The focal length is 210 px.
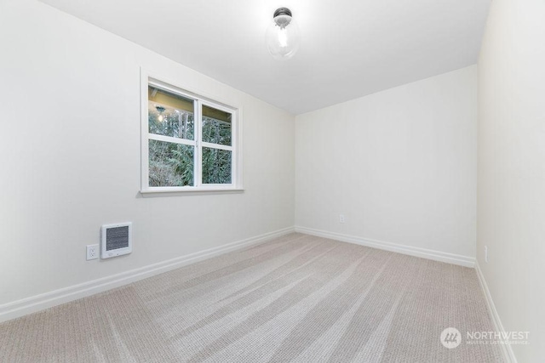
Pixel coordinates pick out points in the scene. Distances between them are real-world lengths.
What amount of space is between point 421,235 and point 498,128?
1.65 m

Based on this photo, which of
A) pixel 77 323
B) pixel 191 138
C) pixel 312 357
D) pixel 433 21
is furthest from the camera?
pixel 191 138

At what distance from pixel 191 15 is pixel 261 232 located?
8.82 ft

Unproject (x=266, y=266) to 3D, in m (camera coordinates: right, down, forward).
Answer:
(-0.06, 0.94, 2.34)

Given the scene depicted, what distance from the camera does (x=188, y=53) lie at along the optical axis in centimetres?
216

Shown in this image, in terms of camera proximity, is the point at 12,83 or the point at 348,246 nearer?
the point at 12,83

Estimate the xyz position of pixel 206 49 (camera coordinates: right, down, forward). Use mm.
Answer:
(-650, -1300, 2090)

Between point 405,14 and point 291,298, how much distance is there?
7.91 ft

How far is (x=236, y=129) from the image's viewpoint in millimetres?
2988

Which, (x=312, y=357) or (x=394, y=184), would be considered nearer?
(x=312, y=357)

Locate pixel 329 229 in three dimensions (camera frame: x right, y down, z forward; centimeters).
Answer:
(95, 79, 350)

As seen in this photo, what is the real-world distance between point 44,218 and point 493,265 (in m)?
3.27

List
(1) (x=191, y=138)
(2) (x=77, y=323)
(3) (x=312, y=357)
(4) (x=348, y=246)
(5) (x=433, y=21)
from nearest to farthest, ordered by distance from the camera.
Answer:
(3) (x=312, y=357)
(2) (x=77, y=323)
(5) (x=433, y=21)
(1) (x=191, y=138)
(4) (x=348, y=246)

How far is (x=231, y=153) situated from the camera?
2992mm

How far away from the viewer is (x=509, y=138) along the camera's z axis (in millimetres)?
1179

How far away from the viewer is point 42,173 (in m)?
1.55

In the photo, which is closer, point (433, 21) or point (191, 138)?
point (433, 21)

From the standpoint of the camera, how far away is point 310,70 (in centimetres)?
245

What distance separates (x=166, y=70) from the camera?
2.22 meters

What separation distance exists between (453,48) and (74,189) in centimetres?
361

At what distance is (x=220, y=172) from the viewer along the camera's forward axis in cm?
288

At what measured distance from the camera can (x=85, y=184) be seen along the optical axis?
1.74m

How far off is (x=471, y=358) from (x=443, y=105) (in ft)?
8.19
